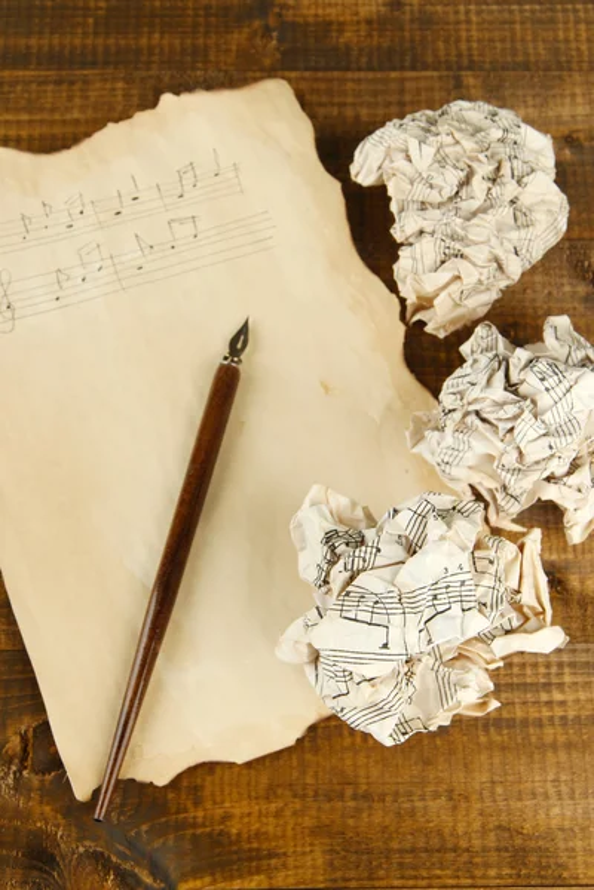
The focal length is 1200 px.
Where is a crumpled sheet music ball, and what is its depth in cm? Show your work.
Pixel: (413, 610)
Edges: (294, 622), (550, 613)
Apparent size = √((550 - 294)² + (622 - 613)²) = 256 px
True size ≈ 8.1 cm
Distance from the camera = focal length × true size / apparent size = 1200 × 8.1 / 256 = 38.0 cm
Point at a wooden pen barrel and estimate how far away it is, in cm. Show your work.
Pixel: (171, 567)
Edges: (100, 821), (229, 362)
Apparent size = √((229 - 100)² + (821 - 362)²) = 477 px
True size ≈ 16.3 cm
Distance from the camera = focal length × true size / apparent size = 1200 × 16.3 / 477 = 41.0 cm
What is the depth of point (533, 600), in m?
0.401
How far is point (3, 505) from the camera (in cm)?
42.5
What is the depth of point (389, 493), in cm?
42.9
